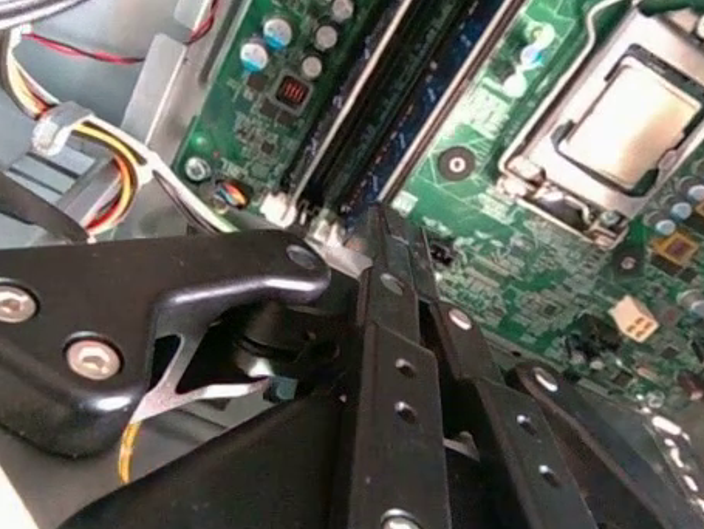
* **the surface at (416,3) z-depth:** 17 cm.
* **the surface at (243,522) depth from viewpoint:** 7 cm.
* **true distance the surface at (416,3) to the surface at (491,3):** 2 cm.
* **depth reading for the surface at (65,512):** 7 cm.
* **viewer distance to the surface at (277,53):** 18 cm.
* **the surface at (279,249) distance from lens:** 12 cm.
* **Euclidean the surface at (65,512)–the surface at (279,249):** 6 cm.
